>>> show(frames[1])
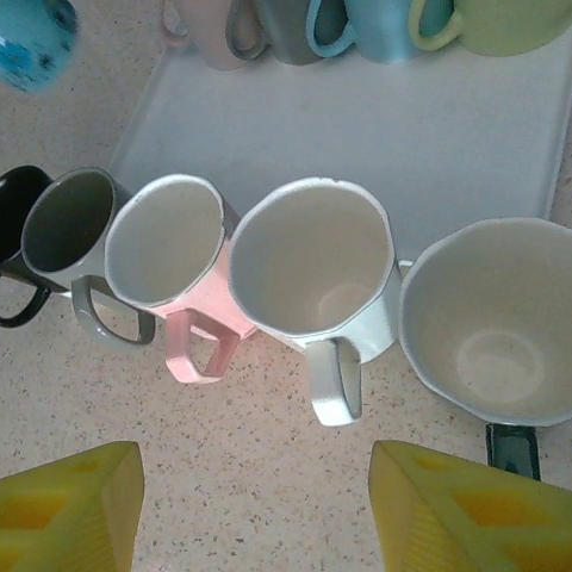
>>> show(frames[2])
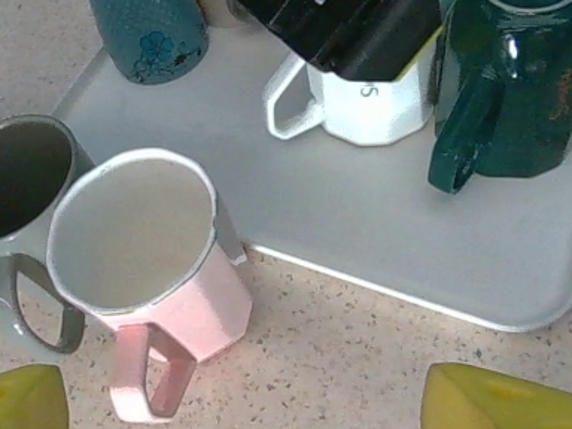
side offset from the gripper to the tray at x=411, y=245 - Right: 0.101 meters.
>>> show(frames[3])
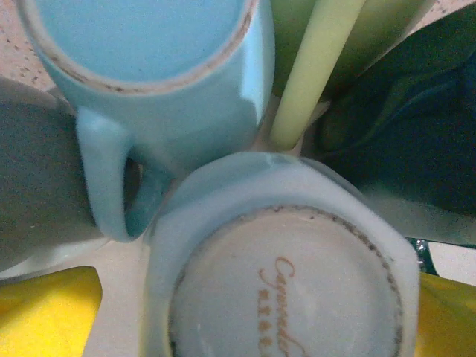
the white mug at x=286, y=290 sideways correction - Right: 0.009 meters.
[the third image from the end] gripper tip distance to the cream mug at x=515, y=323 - 0.220 meters.
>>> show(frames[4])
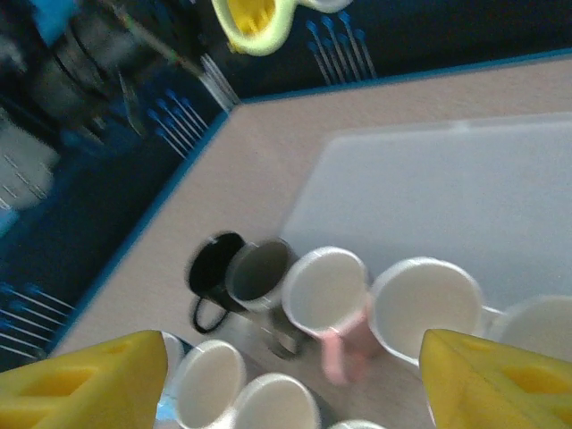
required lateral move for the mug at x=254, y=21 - Left.
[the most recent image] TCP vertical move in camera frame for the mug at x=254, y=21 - Up.
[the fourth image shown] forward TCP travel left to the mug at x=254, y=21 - 0.178 meters.
